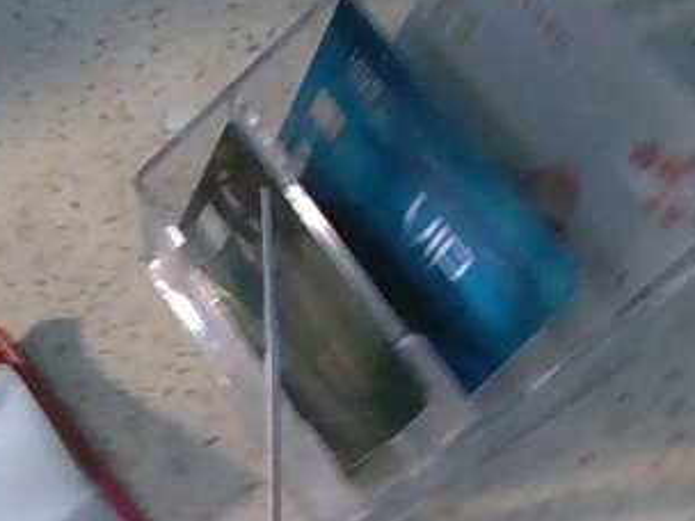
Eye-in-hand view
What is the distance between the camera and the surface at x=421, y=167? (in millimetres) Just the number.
208
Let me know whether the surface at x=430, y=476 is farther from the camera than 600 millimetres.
no
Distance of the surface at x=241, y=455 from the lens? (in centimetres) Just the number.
24.9
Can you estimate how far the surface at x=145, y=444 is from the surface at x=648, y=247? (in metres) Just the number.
0.147
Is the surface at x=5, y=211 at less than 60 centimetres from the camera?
yes
